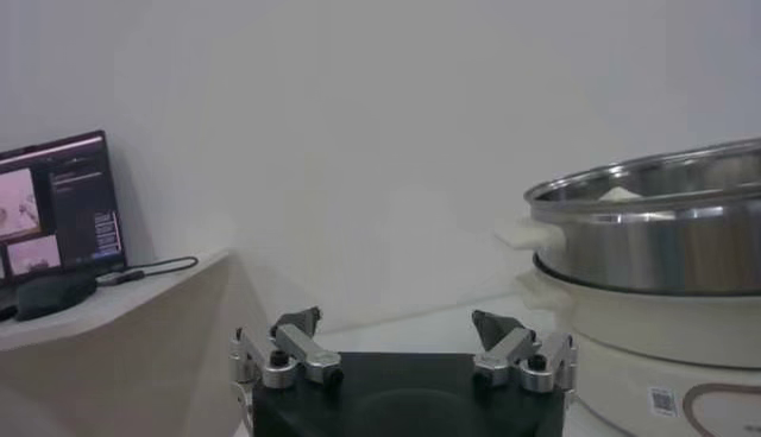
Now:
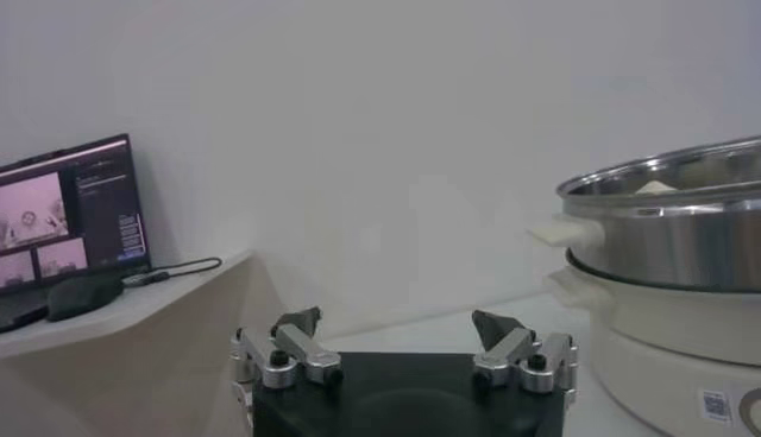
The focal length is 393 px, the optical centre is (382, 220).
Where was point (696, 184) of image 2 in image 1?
[654, 192]
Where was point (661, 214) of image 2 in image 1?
[619, 220]
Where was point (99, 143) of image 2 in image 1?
[73, 139]
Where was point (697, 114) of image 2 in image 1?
[664, 123]
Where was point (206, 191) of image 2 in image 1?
[184, 190]
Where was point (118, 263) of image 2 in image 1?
[92, 261]
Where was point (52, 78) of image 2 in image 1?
[24, 72]
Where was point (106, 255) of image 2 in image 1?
[80, 253]
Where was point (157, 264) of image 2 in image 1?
[133, 262]
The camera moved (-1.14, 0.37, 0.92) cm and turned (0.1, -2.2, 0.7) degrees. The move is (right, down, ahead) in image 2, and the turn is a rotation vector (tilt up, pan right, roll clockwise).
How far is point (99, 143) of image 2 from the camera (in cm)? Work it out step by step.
Match in image 1: (73, 139)
Lens distortion: small
Without the rotation = (73, 139) rotated by (-0.1, 2.2, -0.7) degrees = (96, 146)
Shift in x = 96 − 99 = -3 px, too small to triangulate
Estimated depth ≈ 72.8 cm
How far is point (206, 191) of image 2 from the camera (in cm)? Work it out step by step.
Match in image 1: (184, 190)
Lens distortion: small
Without the rotation = (184, 190) rotated by (-0.1, 2.2, -0.7) degrees = (202, 194)
Shift in x = 202 − 206 = -4 px, too small to triangulate
Estimated depth ≈ 74.0 cm
